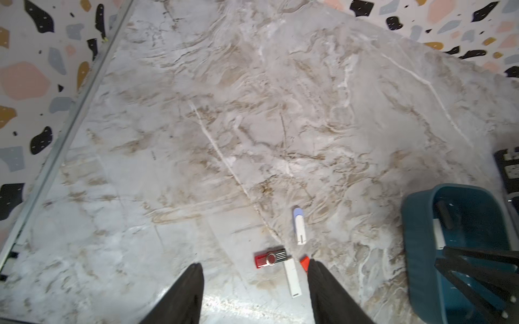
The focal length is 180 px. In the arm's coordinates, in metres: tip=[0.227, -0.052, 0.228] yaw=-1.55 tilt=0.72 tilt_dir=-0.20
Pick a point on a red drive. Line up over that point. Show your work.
Red drive: at (274, 257)
Where the gripper would land: (232, 231)
Gap right in the picture ≈ 0.069 m
Gap up in the picture ≈ -0.038 m
Picture right, in the arm's axes = (cos(yaw), sin(yaw)) = (cos(-1.55), sin(-1.55)) = (0.021, -1.000)
Picture up, in the arm's axes = (-sin(yaw), cos(yaw)) = (1.000, 0.021)
Move = gap right × picture right + gap up × picture up = 0.069 × (0.021, -1.000) + (-0.038) × (1.000, 0.021) = (-0.037, -0.070) m
Target = tip + move = (0.227, -0.052) + (-0.037, -0.070) = (0.190, -0.122) m
Length of the move = √((-0.037)² + (-0.070)²) = 0.079 m
Already lined up (within 0.02 m)? 0.079 ≥ 0.02, so no
